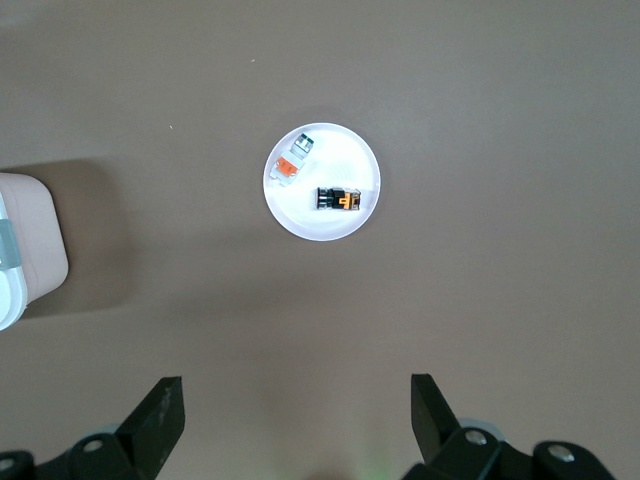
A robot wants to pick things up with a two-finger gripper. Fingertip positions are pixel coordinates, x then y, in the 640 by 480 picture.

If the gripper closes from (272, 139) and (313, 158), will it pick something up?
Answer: Yes

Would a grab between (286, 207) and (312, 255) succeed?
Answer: No

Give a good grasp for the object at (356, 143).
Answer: [[284, 129], [306, 173]]

